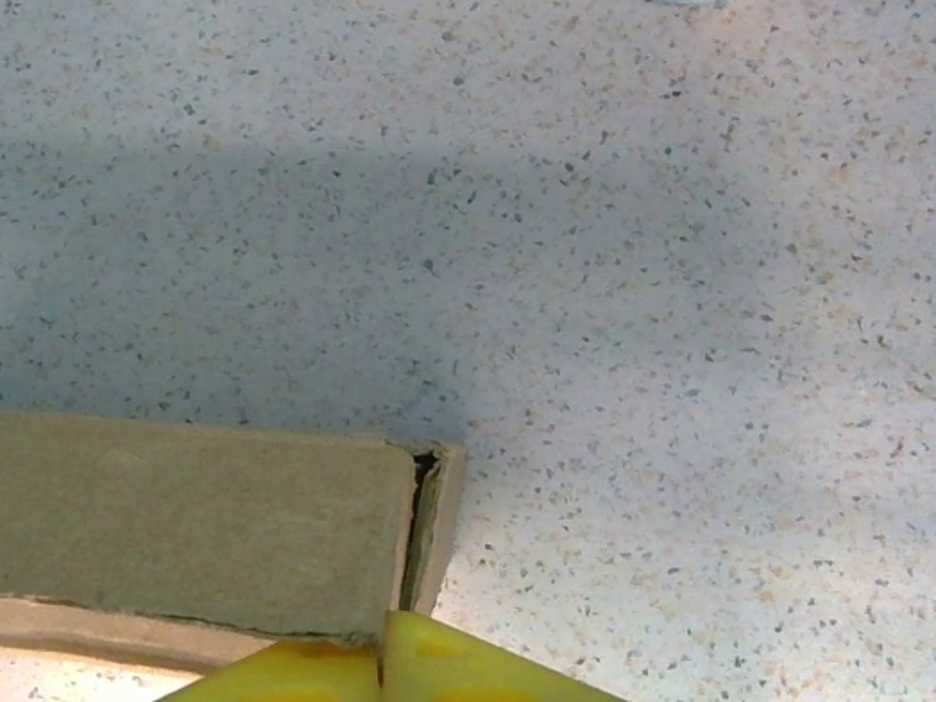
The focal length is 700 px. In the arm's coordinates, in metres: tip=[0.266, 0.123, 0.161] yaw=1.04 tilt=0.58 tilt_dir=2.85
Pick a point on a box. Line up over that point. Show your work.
Box: pixel (117, 539)
Where the gripper would land: (449, 534)
Error right in the image ≈ -0.037 m
Error up in the image ≈ 0.014 m
Image right, in the arm's axes = (cos(yaw), sin(yaw)) = (cos(1.04), sin(1.04)) = (0.506, 0.862)
Image up, in the arm's axes = (-sin(yaw), cos(yaw)) = (-0.862, 0.506)
Move = error right × image right + error up × image up = -0.037 × (0.506, 0.862) + 0.014 × (-0.862, 0.506) = (-0.031, -0.025) m
Target = tip + move = (0.266, 0.123) + (-0.031, -0.025) = (0.235, 0.098) m
Length of the move = √((-0.031)² + (-0.025)²) = 0.040 m
Lined up before the move (within 0.02 m)? 0.040 ≥ 0.02, so no
